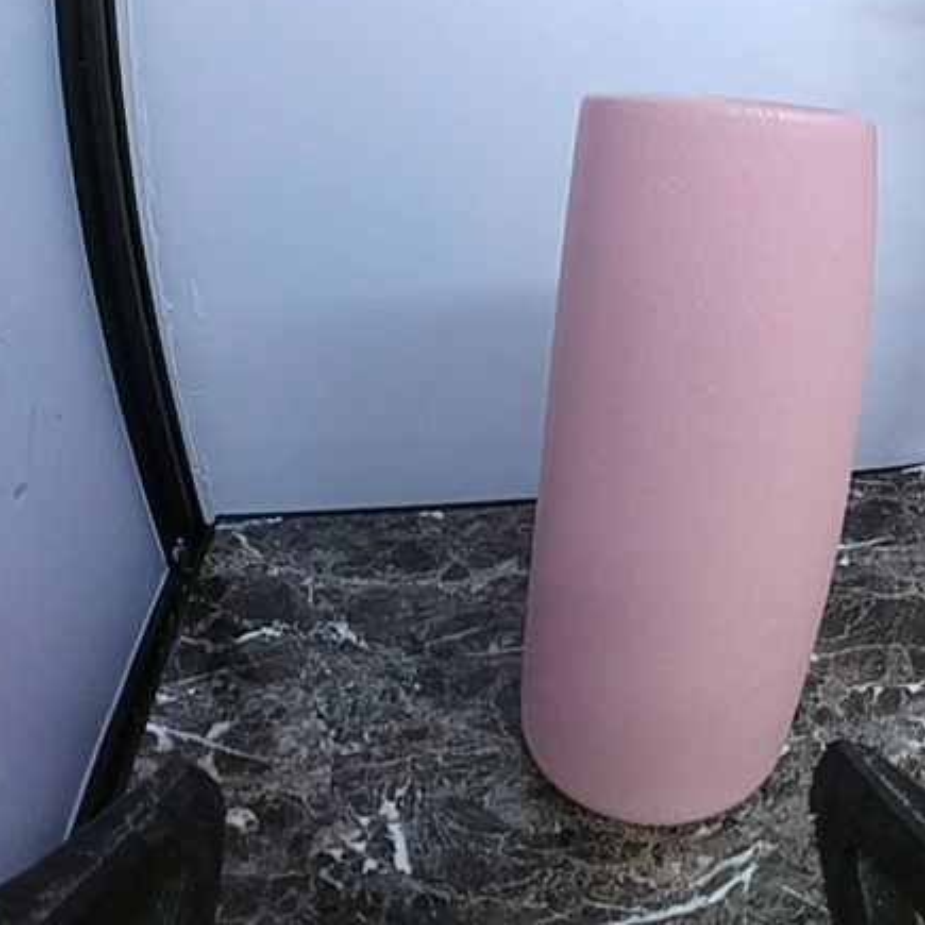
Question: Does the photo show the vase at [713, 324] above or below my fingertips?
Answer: above

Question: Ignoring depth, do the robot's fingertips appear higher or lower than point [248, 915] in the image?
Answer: higher

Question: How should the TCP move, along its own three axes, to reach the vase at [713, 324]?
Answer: right 5.1 cm, up 3.5 cm and forward 11.3 cm

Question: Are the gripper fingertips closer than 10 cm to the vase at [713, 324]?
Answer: no

